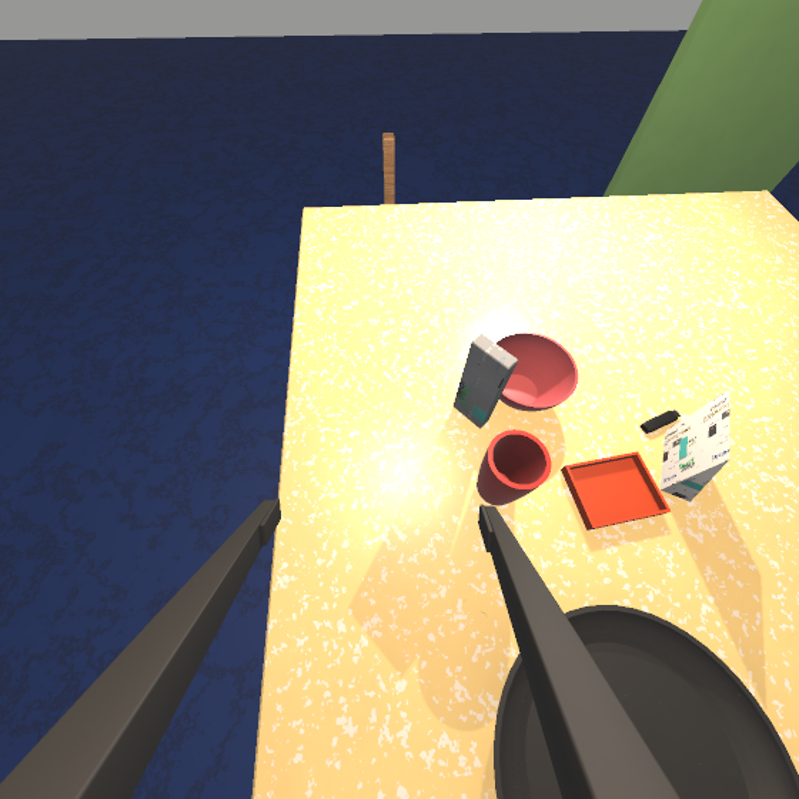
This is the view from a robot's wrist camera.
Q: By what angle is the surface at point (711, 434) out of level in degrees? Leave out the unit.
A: 90
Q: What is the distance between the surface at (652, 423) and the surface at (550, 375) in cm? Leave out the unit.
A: 10.9
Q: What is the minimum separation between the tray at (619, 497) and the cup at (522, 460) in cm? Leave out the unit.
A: 4.7
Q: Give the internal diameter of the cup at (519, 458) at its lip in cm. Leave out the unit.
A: 4.0
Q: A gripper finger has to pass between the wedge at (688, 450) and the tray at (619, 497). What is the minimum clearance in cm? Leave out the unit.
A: 0.9
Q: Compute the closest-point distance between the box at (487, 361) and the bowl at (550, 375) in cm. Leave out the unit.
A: 0.7
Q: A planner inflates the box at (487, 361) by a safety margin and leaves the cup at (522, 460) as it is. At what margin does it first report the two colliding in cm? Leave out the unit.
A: 3.5
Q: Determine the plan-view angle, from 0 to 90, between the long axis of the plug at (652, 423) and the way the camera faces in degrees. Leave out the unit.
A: 65
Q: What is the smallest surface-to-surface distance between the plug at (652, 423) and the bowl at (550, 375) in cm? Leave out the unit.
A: 8.7
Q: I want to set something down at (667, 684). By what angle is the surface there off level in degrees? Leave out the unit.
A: 0
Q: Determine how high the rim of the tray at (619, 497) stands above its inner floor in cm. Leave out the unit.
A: 0.9
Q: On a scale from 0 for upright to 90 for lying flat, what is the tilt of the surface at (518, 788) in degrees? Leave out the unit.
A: 66
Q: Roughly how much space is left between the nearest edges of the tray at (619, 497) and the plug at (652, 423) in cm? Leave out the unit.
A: 3.1
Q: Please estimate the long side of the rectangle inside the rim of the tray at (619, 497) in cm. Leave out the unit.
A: 6.8
